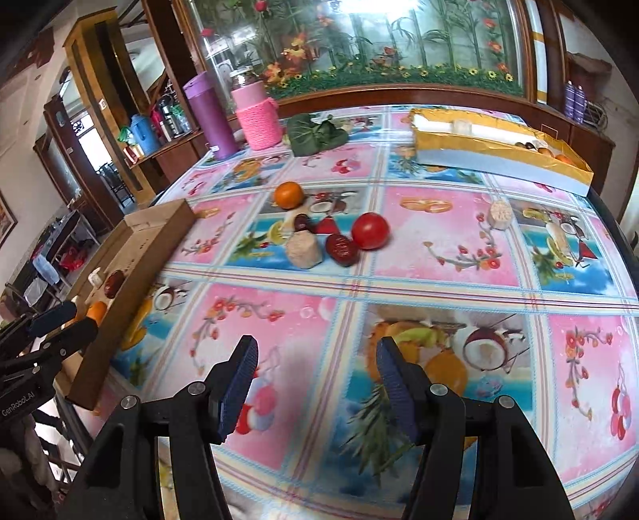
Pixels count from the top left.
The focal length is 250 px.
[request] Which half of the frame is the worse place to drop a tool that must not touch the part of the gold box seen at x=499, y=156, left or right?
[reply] right
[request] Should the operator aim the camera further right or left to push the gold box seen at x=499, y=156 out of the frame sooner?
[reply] left
